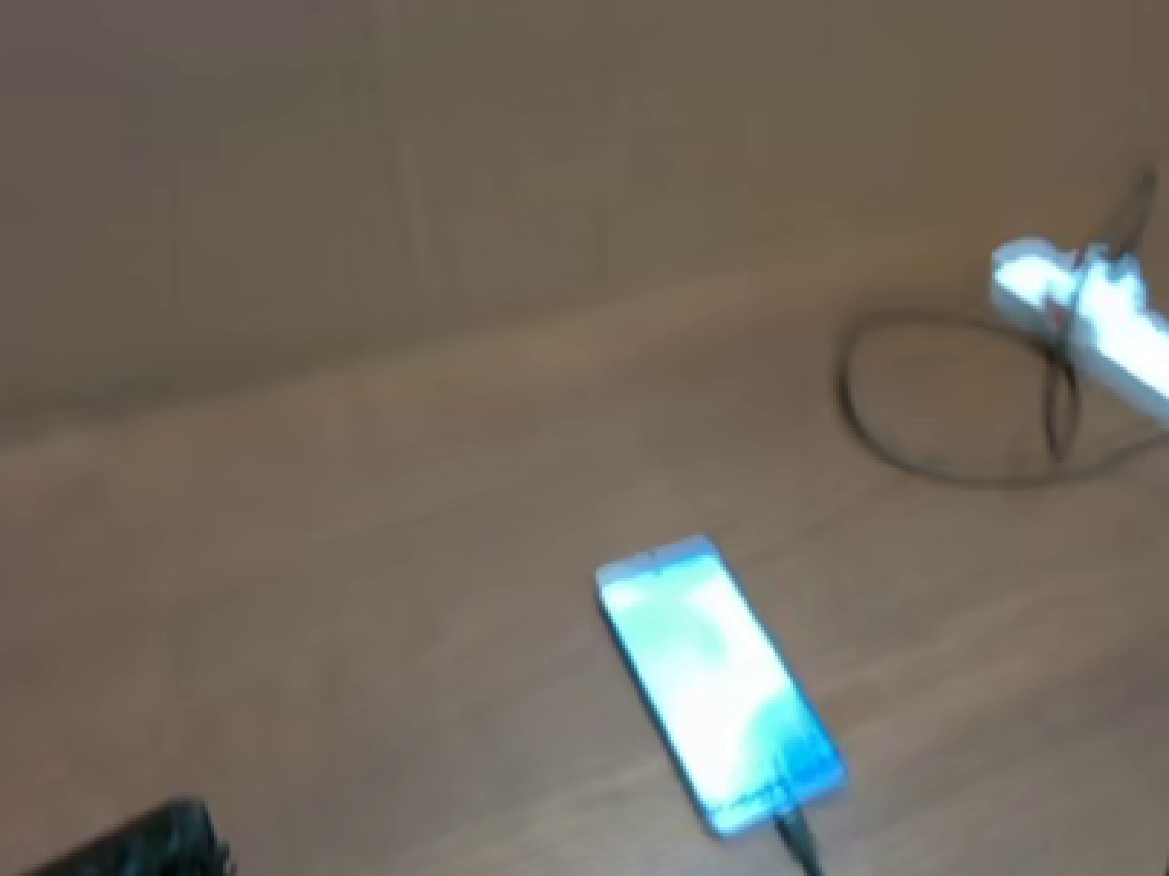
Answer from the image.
Wider than 4 centimetres? I mean the phone. -> Yes.
